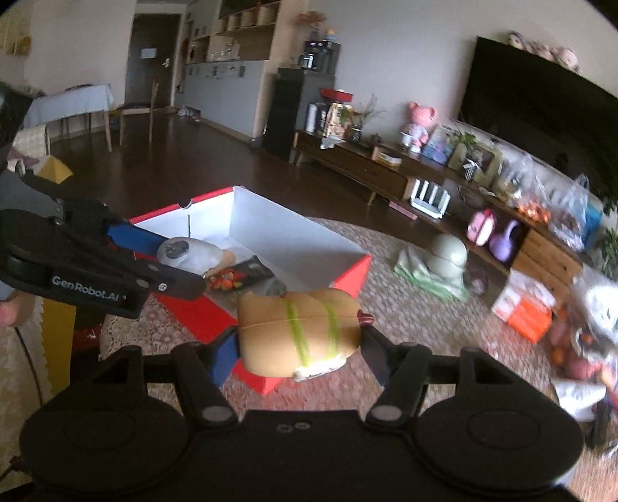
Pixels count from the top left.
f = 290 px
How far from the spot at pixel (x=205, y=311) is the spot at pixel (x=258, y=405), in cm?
They're about 12.2 centimeters apart.
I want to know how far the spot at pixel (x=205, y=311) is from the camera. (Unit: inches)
Its depth is about 11.1 inches.
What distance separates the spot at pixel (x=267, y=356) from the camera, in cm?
That's 12.4 centimeters.
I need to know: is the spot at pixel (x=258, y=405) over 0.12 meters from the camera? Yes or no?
Yes
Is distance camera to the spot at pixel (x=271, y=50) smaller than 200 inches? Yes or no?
Yes
